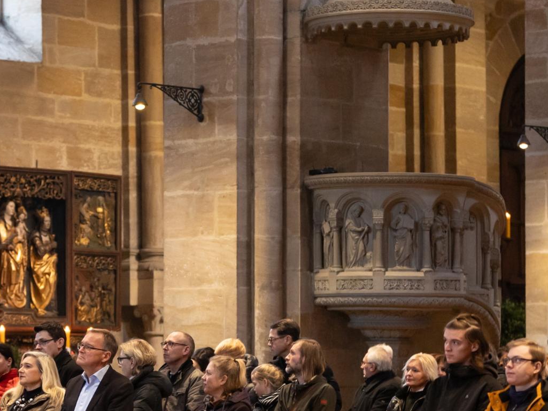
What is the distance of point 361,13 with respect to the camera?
22672 mm

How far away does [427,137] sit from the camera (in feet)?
120

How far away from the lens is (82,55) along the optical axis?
32.9 meters

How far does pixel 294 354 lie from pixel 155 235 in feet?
54.4

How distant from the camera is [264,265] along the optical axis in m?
23.7

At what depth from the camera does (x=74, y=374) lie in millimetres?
15906

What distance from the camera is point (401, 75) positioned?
119 feet

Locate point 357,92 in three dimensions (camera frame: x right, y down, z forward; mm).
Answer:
(706, -960, 24505)

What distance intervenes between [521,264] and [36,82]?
977 centimetres

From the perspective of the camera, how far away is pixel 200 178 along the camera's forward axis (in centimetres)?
2417

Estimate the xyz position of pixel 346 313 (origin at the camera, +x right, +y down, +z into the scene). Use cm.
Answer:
(60, 90, 2407)

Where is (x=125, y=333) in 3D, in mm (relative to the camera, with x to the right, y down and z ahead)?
(-1680, 1449, 32712)

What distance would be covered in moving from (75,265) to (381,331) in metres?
8.55

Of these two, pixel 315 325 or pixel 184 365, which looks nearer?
pixel 184 365

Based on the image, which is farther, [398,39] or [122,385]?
[398,39]

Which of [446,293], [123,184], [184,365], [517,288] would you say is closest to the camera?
[184,365]

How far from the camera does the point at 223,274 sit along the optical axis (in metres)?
23.9

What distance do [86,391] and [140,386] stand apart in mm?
1004

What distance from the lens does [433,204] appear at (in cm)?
2308

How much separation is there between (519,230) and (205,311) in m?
16.6

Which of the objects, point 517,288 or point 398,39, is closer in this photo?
point 398,39

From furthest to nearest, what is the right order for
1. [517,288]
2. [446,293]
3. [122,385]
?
[517,288], [446,293], [122,385]

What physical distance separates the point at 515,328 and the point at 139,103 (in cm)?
893
